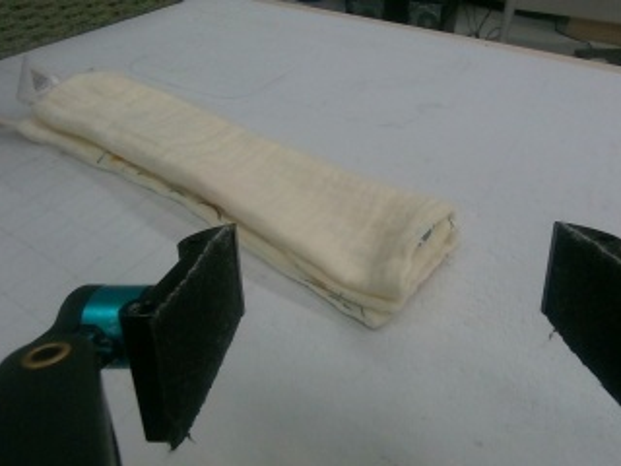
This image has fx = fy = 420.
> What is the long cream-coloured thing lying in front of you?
It is a folded cloth, possibly a towel.
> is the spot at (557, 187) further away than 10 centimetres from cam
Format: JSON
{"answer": true}
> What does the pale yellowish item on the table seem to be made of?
It seems to be made of soft woven fabric.
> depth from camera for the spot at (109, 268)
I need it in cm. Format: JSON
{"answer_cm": 21.7}
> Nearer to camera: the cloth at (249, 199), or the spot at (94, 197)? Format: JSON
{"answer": "cloth at (249, 199)"}
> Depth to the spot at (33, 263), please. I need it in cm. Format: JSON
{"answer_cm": 22.4}
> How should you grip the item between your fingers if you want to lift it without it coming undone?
Pinch all the layers together firmly.
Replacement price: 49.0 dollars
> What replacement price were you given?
The replacement price is 49.0 dollars.
